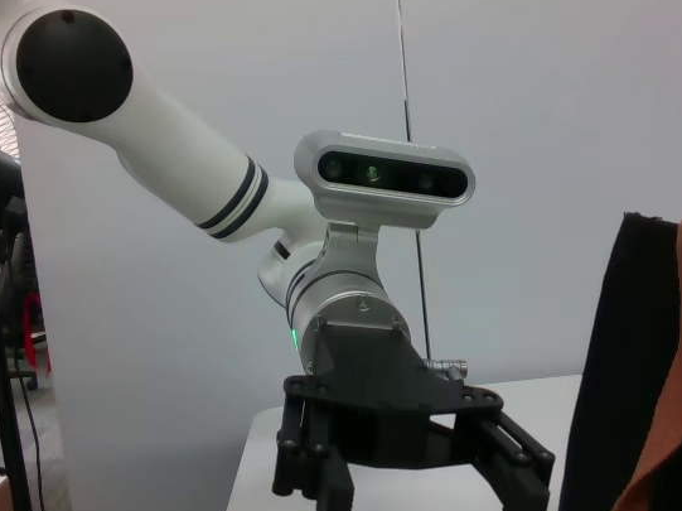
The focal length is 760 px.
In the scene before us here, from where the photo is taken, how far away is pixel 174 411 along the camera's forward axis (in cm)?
80.9

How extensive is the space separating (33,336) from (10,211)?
40.5 cm

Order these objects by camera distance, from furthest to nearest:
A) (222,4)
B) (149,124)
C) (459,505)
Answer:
(222,4) > (459,505) > (149,124)

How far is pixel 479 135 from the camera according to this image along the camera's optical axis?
31.53 inches

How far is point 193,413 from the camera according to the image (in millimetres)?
810

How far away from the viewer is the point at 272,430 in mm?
720

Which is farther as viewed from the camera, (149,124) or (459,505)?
(459,505)

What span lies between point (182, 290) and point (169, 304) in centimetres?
1.9

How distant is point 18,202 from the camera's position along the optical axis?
5.024ft

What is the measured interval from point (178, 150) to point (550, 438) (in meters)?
0.386

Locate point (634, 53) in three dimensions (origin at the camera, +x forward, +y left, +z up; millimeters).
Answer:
(796, -307, 211)

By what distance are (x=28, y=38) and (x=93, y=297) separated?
1.431ft

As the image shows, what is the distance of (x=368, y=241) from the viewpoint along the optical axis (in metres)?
0.443

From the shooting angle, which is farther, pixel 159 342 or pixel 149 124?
pixel 159 342

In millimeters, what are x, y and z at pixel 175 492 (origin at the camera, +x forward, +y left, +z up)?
(820, 175, -251)

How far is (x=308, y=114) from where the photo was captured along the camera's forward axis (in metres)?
0.789

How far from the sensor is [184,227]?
0.790 meters

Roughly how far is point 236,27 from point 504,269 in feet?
1.232

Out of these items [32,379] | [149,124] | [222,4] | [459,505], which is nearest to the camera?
[149,124]

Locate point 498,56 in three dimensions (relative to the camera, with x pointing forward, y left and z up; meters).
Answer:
(0.791, -0.163, 0.207)

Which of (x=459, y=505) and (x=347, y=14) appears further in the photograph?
(x=347, y=14)

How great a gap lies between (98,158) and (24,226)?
86.4 centimetres

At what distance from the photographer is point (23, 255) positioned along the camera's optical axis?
162.4cm
